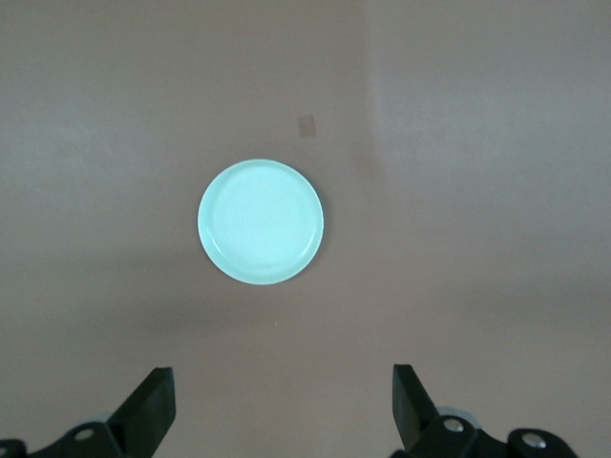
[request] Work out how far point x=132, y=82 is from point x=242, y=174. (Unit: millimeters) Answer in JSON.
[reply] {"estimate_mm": 208}
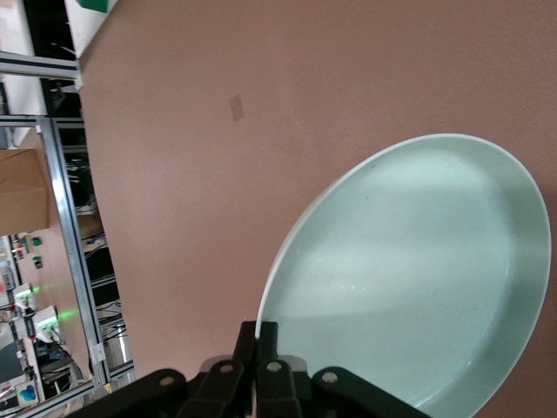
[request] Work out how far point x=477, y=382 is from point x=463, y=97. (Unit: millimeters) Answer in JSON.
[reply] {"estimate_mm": 193}
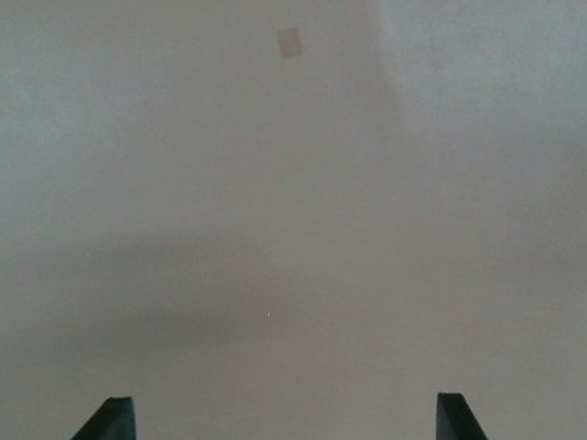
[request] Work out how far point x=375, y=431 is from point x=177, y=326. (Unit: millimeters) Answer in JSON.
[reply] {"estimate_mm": 271}
